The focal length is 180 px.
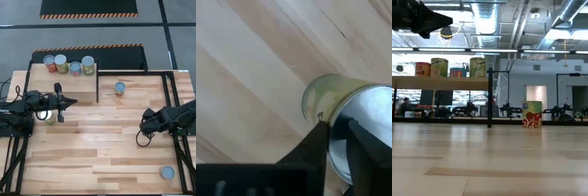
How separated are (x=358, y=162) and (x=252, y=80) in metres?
0.139

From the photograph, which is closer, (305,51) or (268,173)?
(268,173)

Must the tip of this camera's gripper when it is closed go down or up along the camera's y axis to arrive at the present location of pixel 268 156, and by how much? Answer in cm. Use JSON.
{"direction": "down", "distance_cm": 4.7}

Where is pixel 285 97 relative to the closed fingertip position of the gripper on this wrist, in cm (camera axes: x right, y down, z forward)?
(-3.4, -1.9, 8.3)

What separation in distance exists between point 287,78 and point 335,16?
0.081 metres

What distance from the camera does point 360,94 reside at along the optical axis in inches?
3.80

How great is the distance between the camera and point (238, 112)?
190 millimetres

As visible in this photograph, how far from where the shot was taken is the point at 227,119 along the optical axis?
0.625 ft

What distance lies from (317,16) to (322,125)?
0.421 feet

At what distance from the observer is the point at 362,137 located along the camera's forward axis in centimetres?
7.6

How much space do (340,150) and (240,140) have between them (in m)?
0.128

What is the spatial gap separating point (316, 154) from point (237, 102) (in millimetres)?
142

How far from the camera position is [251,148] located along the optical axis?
0.198 metres

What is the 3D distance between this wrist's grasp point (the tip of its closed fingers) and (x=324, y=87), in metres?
0.050

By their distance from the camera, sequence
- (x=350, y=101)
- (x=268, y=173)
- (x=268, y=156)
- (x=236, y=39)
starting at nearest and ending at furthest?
(x=268, y=173) < (x=350, y=101) < (x=236, y=39) < (x=268, y=156)

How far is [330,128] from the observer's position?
0.094 m

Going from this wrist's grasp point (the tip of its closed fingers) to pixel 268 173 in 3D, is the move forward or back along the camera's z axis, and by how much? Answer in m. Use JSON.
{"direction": "back", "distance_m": 0.071}

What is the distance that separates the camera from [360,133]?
81mm

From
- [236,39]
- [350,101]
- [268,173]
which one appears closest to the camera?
[268,173]

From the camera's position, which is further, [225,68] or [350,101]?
[225,68]

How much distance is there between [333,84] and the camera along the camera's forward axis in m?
0.138

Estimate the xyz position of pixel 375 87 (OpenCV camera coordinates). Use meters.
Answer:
(0.046, -0.006, 0.095)

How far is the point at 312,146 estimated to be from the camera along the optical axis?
2.74 inches

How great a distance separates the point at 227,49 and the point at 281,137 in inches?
4.16

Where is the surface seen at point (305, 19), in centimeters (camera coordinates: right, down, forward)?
(1.2, -7.9, 17.7)

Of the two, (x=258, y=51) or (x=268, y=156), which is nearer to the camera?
(x=258, y=51)

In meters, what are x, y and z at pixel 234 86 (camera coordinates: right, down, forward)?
(-0.058, -0.012, 0.185)
